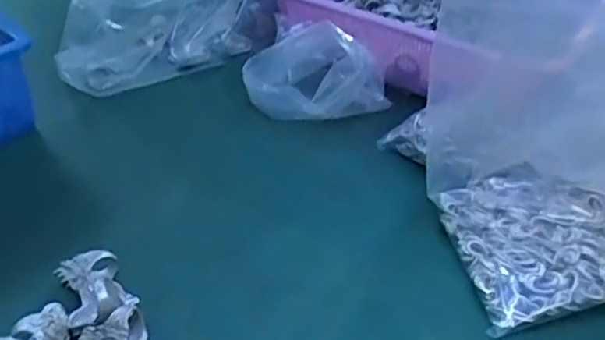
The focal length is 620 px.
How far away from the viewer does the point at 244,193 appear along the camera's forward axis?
1.624 ft

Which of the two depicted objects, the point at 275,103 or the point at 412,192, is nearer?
the point at 412,192

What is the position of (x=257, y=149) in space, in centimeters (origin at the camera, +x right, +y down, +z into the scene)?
(-3.8, -1.8, 52.5)

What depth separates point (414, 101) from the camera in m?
0.577

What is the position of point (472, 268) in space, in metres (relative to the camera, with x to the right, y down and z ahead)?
(0.115, 0.066, 0.414)

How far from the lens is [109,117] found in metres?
0.562

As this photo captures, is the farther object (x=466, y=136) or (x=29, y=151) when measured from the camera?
(x=29, y=151)

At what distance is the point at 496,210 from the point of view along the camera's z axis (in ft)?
1.429

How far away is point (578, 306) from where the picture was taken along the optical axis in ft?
1.263

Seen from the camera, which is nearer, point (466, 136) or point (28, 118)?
point (466, 136)

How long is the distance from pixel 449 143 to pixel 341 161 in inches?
3.56

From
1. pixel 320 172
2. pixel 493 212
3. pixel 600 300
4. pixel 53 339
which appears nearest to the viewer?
pixel 53 339

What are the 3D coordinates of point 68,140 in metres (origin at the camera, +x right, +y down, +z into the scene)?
(-0.205, -0.026, 0.540)

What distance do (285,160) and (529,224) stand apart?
199 mm

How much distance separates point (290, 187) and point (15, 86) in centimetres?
24.1

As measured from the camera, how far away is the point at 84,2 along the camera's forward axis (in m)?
0.606

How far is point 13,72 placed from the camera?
1.630 ft

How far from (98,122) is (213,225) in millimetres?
166

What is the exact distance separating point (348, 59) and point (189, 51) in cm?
19.0

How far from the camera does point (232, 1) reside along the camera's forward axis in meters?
0.651

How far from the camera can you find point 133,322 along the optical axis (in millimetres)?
369

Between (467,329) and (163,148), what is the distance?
0.291m

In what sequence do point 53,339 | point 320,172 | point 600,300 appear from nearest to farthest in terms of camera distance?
point 53,339 < point 600,300 < point 320,172
